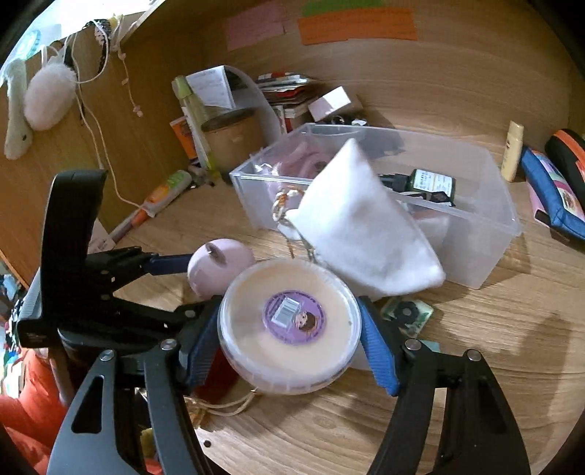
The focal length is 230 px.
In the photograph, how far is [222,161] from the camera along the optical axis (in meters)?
0.337

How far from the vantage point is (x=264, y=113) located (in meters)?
0.327

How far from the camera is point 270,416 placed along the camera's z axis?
11.8cm

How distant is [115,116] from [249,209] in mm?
340

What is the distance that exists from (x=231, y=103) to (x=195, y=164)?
23.3 centimetres

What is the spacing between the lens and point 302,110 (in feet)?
1.071

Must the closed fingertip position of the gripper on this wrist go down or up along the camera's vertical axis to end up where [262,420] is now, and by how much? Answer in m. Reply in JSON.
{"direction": "down", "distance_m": 0.083}

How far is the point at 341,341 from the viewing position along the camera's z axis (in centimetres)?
9.4

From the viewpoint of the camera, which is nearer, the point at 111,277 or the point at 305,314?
the point at 305,314

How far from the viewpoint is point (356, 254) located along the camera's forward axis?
0.135 metres

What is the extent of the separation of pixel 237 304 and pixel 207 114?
37.9cm

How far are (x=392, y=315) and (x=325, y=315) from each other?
0.235 ft

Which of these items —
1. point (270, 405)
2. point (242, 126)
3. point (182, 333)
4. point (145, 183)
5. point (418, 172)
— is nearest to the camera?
point (182, 333)

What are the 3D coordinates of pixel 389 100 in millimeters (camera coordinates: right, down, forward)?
(176, -250, 308)

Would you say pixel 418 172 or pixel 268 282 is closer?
pixel 268 282

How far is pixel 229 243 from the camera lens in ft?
0.596

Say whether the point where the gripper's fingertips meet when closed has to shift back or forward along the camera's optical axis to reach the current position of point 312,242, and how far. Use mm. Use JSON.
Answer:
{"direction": "forward", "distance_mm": 19}

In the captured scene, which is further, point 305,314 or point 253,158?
point 253,158

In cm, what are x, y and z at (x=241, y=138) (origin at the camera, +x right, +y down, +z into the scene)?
(-6.4, -14.4, 28.1)

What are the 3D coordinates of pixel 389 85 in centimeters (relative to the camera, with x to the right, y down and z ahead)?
(17.2, -27.1, 28.8)

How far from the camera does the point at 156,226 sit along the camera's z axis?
1.101ft

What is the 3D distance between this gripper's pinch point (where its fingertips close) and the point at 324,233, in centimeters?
4.8

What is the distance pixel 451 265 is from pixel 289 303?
13.7 centimetres

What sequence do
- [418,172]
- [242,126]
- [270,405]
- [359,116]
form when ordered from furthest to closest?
[359,116] > [242,126] > [418,172] > [270,405]

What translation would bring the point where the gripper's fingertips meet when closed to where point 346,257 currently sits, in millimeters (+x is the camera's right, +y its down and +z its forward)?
(35, -28, 9)

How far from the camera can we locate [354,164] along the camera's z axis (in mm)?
115

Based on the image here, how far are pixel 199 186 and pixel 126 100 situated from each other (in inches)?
9.59
